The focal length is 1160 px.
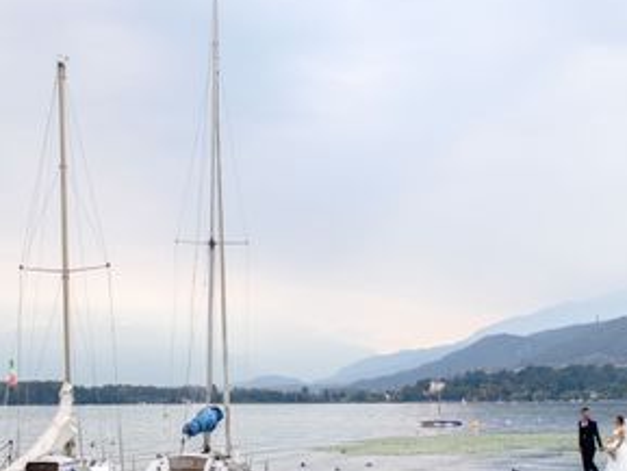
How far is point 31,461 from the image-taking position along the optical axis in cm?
4026

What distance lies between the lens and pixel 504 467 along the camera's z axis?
7287 cm

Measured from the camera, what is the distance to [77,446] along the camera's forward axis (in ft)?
144

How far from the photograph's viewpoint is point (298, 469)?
7739 centimetres

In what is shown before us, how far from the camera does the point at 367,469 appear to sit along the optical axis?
249ft

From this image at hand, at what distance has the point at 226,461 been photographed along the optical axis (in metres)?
40.7
